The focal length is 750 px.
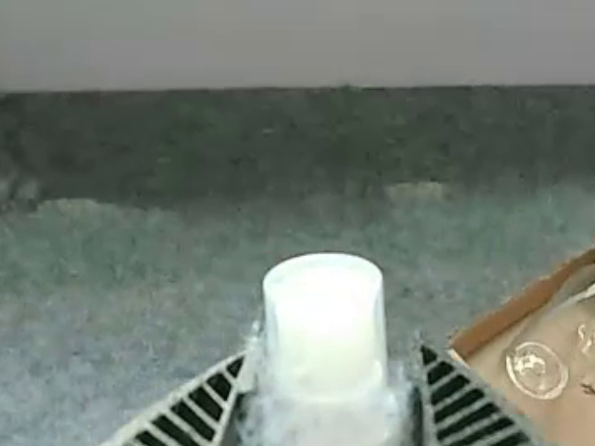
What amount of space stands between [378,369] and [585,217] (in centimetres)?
45.2

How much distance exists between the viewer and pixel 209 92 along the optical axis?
21.04 inches

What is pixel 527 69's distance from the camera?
0.584 meters

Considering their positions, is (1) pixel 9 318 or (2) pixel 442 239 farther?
(2) pixel 442 239

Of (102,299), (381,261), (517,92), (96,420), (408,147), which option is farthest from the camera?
(517,92)

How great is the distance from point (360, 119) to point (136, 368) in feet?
0.805

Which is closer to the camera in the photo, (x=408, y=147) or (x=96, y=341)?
(x=96, y=341)

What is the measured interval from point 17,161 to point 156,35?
11.8cm

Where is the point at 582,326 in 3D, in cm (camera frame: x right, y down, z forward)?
(17.5, 6.4, 46.1)

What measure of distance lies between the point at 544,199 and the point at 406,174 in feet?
0.322

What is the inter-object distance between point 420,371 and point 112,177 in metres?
0.387

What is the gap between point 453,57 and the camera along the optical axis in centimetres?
55.9

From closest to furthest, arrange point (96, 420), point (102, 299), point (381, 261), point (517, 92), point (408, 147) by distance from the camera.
point (96, 420)
point (102, 299)
point (381, 261)
point (408, 147)
point (517, 92)

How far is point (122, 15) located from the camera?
476 millimetres

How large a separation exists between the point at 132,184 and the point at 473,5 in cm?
26.1

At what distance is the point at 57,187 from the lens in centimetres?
46.5

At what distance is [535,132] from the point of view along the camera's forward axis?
0.564 m

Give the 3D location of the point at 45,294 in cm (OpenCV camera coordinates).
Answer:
(-14.0, 4.0, 41.9)

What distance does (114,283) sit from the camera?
430 millimetres

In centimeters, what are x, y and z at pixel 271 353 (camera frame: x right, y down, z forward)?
(-0.4, 2.0, 11.3)

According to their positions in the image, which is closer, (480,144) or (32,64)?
(32,64)

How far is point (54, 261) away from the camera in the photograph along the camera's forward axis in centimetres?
43.3

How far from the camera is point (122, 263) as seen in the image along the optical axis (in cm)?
43.9
